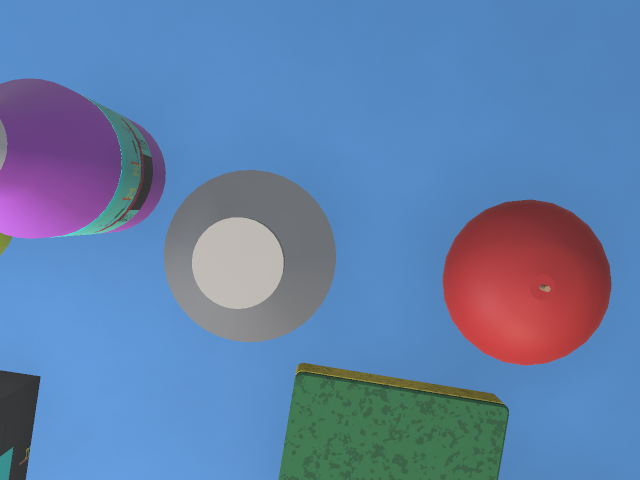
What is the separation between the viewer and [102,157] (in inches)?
14.83

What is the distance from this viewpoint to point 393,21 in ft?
1.698

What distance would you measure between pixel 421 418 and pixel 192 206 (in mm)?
174

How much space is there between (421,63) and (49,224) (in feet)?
0.741

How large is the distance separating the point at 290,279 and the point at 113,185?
86 mm

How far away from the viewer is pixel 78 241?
0.520 m

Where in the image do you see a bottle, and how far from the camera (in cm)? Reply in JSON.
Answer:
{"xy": [249, 256], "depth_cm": 33.2}

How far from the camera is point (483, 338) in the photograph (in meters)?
0.466

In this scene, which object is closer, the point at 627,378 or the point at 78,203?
the point at 78,203

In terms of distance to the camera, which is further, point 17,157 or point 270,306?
point 270,306

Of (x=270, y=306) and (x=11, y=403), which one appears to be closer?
(x=270, y=306)

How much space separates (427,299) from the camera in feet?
1.709

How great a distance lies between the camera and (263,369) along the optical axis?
0.522 metres

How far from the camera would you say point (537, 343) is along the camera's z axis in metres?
0.456

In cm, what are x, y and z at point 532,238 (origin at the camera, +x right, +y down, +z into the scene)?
(9.4, -0.1, 45.3)

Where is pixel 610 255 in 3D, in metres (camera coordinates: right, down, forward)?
(0.148, 0.008, 0.520)

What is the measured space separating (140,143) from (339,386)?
148mm

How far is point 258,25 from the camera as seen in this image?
1.698 feet
